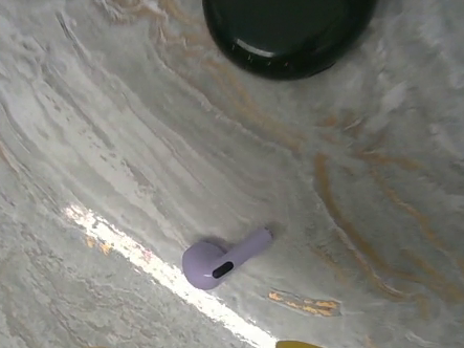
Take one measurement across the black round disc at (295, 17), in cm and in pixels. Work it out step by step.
Physical size ≈ 4.6 cm
Opposite edges: (204, 17), (370, 17)
Size in pixels = 370 - 204 = 166 px
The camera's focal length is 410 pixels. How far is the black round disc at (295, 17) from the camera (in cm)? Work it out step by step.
Distance from the camera = focal length * physical size / size in pixels = 410 * 4.6 / 166 = 11.4 cm
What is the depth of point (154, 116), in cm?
14.8
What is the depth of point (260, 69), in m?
0.119
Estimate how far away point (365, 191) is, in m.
0.128
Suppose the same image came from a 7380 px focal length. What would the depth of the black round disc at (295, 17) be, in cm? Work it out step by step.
Distance from the camera = focal length * physical size / size in pixels = 7380 * 4.6 / 166 = 204.5 cm
